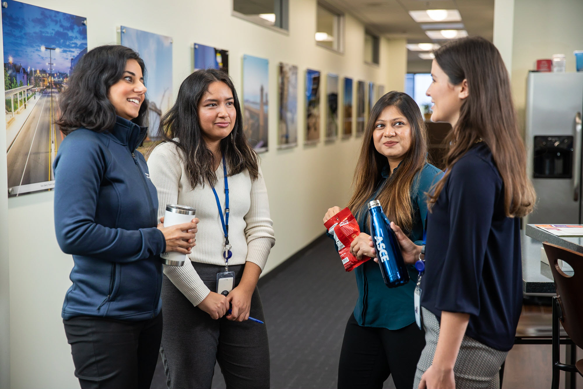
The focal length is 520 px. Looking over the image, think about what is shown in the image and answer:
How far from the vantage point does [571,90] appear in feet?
14.8

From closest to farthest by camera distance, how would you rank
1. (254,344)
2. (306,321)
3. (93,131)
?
(93,131), (254,344), (306,321)

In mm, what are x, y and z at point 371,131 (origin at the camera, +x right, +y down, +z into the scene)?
(279, -218, 1798)

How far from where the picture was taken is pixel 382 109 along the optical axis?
69.5 inches

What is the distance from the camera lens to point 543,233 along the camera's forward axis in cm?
228

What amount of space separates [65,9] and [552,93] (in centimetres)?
398

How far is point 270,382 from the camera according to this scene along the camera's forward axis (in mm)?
2920

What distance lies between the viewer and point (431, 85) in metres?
1.21

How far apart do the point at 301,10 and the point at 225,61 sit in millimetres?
2000

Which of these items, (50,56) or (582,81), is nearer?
(50,56)

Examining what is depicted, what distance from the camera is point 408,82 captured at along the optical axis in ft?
53.3

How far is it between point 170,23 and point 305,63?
276cm

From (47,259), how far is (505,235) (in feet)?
6.69

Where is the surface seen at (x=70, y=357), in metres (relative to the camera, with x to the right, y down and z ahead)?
(-1.09, 0.81, 2.55)

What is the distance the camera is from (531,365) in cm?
307

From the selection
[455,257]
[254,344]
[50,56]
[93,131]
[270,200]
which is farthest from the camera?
[270,200]

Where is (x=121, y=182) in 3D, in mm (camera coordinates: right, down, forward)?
(-455, -31, 1383)

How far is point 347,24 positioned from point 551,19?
9.95 feet

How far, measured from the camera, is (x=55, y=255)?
244 cm

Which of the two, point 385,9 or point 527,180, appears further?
point 385,9

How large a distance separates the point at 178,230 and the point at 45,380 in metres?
1.47

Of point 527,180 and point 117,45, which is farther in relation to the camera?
point 117,45

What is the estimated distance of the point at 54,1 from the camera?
2334mm
